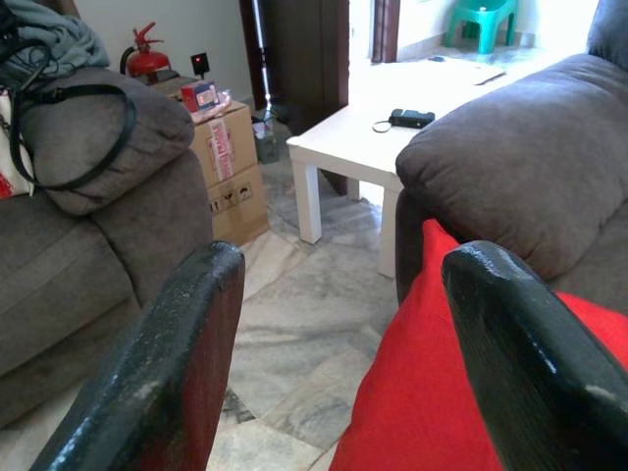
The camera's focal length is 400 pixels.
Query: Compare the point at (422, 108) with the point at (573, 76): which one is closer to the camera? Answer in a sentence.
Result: Between the point at (422, 108) and the point at (573, 76), the one more in the foreground is the point at (573, 76).
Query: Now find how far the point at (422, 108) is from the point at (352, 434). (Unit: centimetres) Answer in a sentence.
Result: The point at (422, 108) lies at a distance from the point at (352, 434) of about 93.6 centimeters.
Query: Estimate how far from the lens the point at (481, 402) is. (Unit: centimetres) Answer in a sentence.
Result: In this image, the depth of the point at (481, 402) is roughly 8.2 centimeters.
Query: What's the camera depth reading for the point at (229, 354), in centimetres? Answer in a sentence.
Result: From the lens, the point at (229, 354) is about 9.0 centimeters away.
